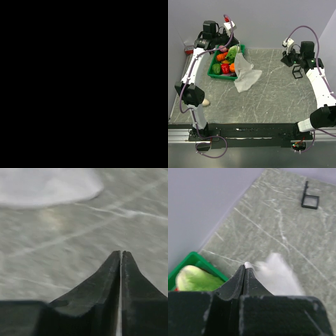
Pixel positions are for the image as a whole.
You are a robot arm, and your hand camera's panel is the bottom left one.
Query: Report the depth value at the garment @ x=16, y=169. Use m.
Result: around 0.446 m
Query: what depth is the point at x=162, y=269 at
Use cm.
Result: around 44.0 cm
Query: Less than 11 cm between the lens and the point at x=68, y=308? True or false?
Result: true
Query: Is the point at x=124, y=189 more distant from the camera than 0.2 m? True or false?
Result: true
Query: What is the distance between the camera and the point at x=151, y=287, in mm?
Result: around 91 mm
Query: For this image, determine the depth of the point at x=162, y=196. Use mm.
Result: around 450 mm
